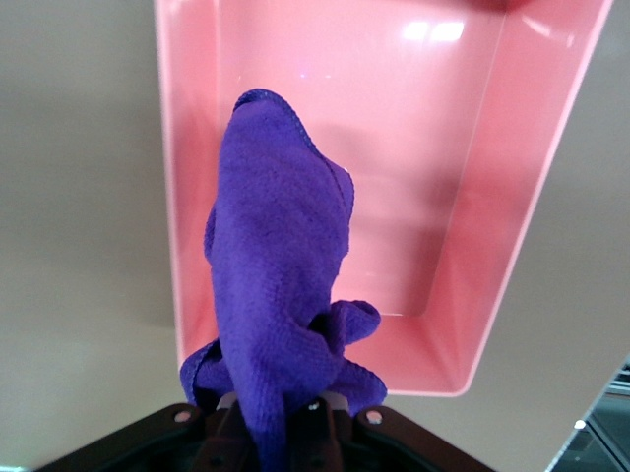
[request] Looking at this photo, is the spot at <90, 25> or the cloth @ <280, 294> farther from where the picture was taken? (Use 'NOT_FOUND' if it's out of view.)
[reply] The spot at <90, 25>, it's more distant.
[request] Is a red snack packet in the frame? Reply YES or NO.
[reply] NO
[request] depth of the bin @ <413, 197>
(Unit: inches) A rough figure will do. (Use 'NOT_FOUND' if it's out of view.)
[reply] Roughly 14 inches from the viewpoint.
